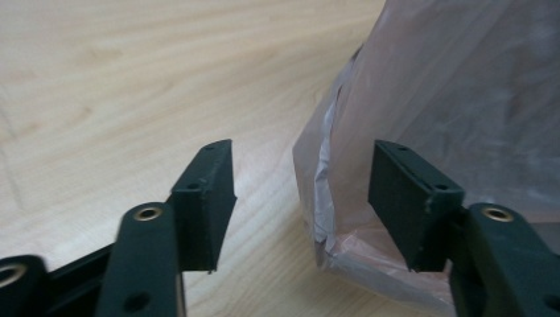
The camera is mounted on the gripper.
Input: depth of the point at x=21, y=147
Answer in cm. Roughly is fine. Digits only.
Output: 18
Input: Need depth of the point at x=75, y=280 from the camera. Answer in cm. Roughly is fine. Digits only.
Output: 6
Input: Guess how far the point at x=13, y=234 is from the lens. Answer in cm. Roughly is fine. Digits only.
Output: 15
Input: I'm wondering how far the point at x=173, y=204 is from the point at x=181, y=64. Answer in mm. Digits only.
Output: 215
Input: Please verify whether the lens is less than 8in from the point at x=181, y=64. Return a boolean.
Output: False
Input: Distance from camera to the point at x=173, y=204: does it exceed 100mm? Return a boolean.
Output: False
